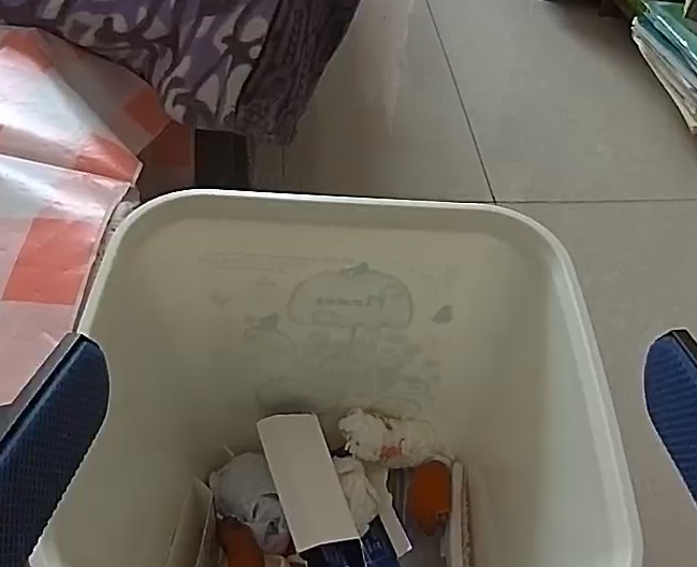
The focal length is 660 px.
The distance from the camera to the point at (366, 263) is three hundred fifty-six millimetres.
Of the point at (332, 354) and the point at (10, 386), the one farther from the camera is the point at (332, 354).
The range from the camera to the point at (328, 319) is three hundred eighty-nine millimetres.
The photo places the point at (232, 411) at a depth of four hundred fifty-two millimetres.
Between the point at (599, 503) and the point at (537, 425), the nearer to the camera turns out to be the point at (599, 503).
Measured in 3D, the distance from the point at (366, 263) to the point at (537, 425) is one hundred twenty-four millimetres.
